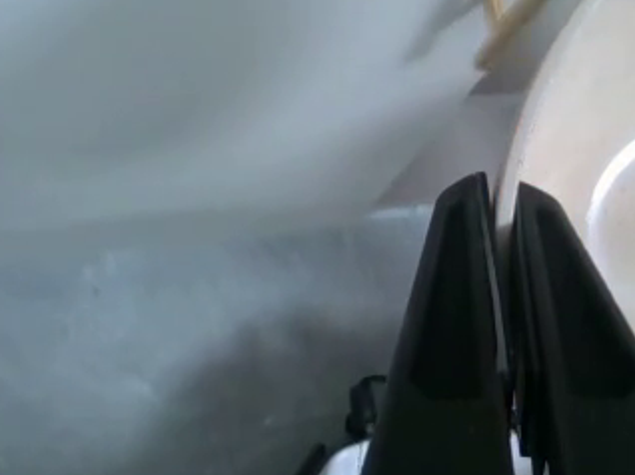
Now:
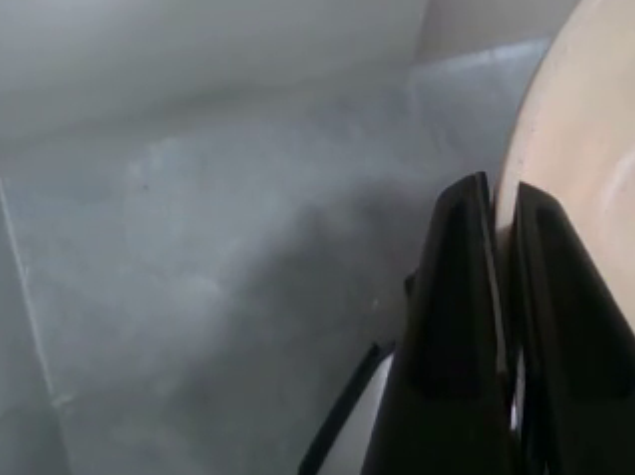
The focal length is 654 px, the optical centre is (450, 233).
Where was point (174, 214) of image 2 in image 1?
[119, 318]
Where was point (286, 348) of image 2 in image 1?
[208, 455]
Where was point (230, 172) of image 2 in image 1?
[179, 285]
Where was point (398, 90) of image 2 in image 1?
[336, 230]
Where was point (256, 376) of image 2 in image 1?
out of view
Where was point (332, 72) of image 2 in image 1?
[303, 210]
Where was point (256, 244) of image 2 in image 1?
[193, 353]
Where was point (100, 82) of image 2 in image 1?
[133, 197]
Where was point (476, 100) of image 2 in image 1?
[400, 246]
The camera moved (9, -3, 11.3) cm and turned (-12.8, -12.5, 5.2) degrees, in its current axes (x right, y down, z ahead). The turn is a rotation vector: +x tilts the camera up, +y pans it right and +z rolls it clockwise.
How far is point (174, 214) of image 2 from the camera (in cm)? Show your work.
Same point in image 1: (119, 318)
Lens distortion: small
Without the rotation = (119, 318) rotated by (12.8, 12.5, -5.2) degrees = (287, 191)
Shift in x = 287 - 174 = 113 px
Pixels from centre = 287 - 450 = -163 px
Depth = (focal length · move right - pixels from centre · move ahead) / shift = (654 · 9 - (-163) · 11.3) / 113 = (5886 - (-1841.9)) / 113 = 7727.9 / 113 = 68.4 cm
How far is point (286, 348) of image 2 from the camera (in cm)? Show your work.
Same point in image 1: (208, 455)
Lens distortion: small
Without the rotation = (208, 455) rotated by (12.8, 12.5, -5.2) degrees = (381, 307)
Shift in x = 381 - 286 = 95 px
Pixels from centre = 381 - 450 = -69 px
Depth = (focal length · move right - pixels from centre · move ahead) / shift = (654 · 9 - (-69) · 11.3) / 95 = (5886 - (-779.7)) / 95 = 6665.7 / 95 = 70.2 cm
